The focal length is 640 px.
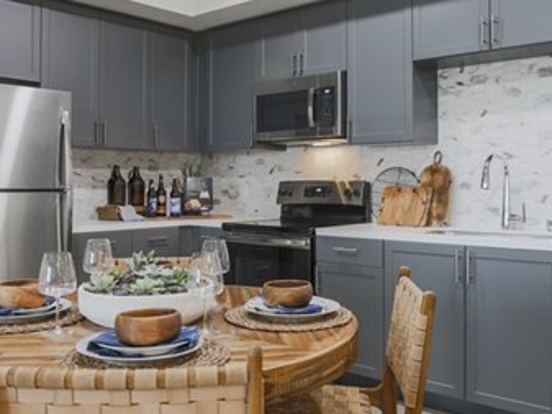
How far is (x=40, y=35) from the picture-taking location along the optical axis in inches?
153

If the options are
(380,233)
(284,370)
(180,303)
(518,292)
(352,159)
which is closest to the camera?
(284,370)

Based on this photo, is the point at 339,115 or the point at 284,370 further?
the point at 339,115

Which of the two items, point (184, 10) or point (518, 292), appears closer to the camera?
point (518, 292)

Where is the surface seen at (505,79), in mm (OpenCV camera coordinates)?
(1283, -715, 3548)

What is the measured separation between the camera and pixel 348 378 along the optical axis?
11.9 feet

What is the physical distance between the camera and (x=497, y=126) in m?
3.58

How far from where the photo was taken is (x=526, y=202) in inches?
137

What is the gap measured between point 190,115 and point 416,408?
3.49m

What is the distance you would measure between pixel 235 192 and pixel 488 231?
207 centimetres

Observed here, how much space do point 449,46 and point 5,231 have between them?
99.7 inches

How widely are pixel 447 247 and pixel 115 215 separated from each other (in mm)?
2251

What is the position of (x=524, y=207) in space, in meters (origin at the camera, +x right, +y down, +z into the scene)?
(1.36, 0.00, 3.48)

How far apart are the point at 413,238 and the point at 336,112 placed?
104 cm

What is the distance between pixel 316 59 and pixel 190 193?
58.8 inches

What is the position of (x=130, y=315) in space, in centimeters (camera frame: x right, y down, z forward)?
(-32, 24, 144)

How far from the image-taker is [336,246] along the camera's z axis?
3.49 meters

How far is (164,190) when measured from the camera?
4803 mm

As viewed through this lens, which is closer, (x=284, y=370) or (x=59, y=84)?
(x=284, y=370)

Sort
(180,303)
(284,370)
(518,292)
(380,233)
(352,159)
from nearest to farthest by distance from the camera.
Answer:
(284,370)
(180,303)
(518,292)
(380,233)
(352,159)

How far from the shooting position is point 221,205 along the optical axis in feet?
16.6

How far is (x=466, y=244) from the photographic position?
3.03 metres

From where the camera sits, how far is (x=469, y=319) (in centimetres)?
306
